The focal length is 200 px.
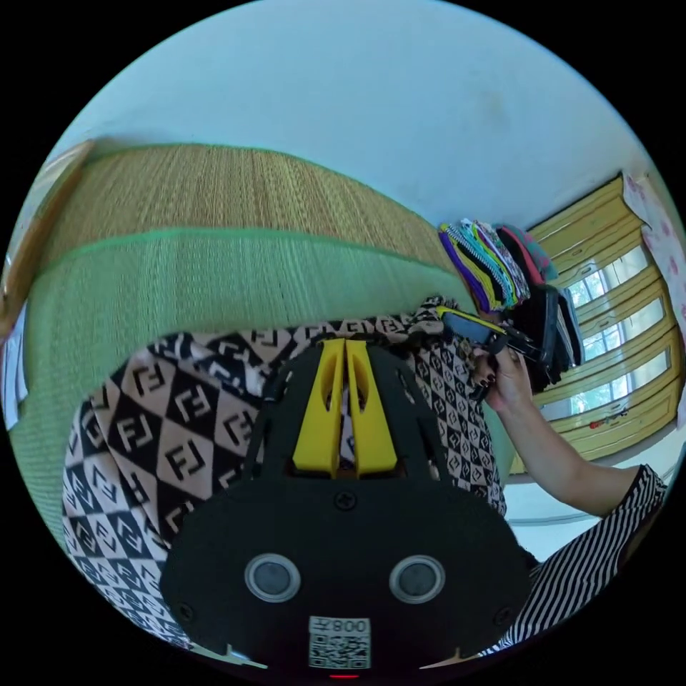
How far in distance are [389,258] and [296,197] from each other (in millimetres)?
232

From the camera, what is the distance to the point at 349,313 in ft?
0.97

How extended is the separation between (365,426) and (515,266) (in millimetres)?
939

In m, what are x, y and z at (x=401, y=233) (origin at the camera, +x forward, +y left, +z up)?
(0.512, -0.151, 0.336)

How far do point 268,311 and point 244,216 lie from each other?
0.16 meters

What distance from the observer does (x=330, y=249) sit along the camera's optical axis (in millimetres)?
313

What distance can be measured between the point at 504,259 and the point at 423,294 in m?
0.52

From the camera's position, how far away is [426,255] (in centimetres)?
57.2

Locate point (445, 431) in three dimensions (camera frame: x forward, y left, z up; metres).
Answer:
(0.332, -0.181, -0.152)

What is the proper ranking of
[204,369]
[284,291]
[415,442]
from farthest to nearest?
[284,291]
[204,369]
[415,442]

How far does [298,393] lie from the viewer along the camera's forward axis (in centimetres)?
8.7

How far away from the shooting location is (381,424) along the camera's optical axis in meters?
0.07

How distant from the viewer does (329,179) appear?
1.287 feet

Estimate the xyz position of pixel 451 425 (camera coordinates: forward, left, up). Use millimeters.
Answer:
(348, -201, -149)

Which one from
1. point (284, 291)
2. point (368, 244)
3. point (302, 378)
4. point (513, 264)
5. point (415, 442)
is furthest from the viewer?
point (513, 264)

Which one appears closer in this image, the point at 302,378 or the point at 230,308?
the point at 302,378

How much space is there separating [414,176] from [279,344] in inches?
28.80

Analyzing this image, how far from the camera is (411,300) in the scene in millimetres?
416

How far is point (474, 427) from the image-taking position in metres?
0.39

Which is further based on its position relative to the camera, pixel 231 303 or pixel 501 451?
pixel 501 451

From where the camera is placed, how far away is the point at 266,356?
0.595 feet

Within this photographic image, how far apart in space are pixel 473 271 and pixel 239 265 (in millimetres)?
846

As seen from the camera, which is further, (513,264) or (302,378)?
(513,264)
